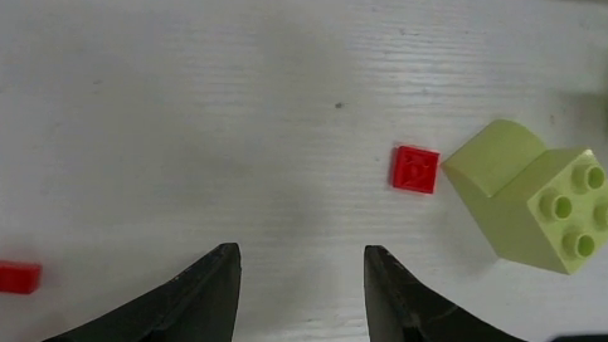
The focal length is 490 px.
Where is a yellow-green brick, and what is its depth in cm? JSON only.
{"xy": [544, 204], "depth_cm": 15.8}
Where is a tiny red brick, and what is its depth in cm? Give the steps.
Position in the image: (416, 166)
Edges: (411, 190), (418, 148)
Apparent span = √((418 - 411)² + (190 - 148)²) = 43 px
Physical span ≈ 1.6 cm
Depth = focal length · physical span / apparent span = 490 · 1.6 / 43 = 18.2 cm
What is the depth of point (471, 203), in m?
0.190
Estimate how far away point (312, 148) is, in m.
0.177
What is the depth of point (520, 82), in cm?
19.9
